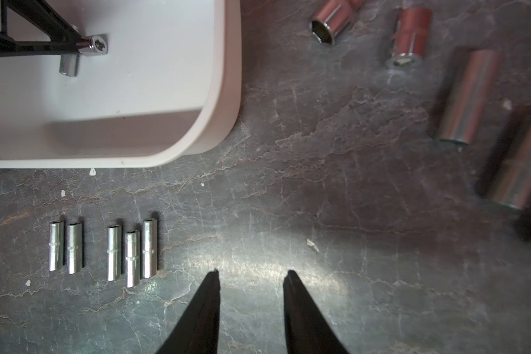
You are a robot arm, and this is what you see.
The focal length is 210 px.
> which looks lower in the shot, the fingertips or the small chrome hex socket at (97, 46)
the fingertips
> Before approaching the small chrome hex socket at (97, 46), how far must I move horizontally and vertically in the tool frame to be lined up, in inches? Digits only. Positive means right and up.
-5.9, 3.8
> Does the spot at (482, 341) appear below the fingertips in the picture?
yes
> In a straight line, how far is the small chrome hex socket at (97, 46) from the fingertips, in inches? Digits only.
9.5
